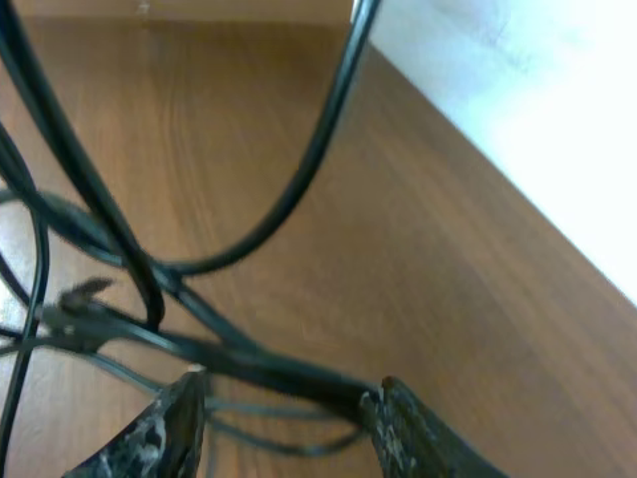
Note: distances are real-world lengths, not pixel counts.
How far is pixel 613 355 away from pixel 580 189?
0.19m

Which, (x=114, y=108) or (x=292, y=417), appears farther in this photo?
(x=114, y=108)

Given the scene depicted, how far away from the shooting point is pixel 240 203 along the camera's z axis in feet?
1.49

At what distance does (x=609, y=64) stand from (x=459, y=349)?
0.33 m

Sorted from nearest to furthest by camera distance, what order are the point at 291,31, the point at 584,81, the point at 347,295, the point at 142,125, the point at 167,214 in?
the point at 347,295 < the point at 167,214 < the point at 584,81 < the point at 142,125 < the point at 291,31

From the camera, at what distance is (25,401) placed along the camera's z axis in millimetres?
276

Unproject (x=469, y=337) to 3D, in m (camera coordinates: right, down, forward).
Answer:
(0.130, 0.086, 0.381)

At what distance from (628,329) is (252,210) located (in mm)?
382

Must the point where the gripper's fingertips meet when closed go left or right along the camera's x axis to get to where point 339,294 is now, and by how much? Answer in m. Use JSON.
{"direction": "right", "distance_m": 0.023}

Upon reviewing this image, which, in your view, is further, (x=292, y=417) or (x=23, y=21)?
(x=23, y=21)

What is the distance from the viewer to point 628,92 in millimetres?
433

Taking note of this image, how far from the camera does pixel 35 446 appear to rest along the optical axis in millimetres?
259

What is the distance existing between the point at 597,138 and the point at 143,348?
0.49 m

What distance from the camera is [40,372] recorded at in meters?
0.29

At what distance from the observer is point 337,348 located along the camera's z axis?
0.35m

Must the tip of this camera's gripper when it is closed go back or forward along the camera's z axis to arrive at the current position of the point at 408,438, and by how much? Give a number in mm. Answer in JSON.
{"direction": "back", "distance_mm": 21}

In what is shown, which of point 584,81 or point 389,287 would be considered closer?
point 389,287

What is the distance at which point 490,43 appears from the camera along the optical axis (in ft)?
1.92

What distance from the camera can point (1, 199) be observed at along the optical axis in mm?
399

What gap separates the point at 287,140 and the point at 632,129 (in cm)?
36.7

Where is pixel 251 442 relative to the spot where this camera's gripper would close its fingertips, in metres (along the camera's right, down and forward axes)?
(-0.040, 0.102, 0.191)

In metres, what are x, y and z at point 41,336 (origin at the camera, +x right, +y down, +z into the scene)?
(-0.207, 0.073, 0.309)

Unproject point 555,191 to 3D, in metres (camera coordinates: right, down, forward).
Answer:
(0.277, -0.055, 0.520)

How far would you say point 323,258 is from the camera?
1.373 feet

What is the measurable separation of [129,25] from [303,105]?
37.4 centimetres

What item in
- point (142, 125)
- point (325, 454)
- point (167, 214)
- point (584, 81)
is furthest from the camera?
point (142, 125)

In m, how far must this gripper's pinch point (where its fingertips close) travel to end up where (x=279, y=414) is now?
0.23
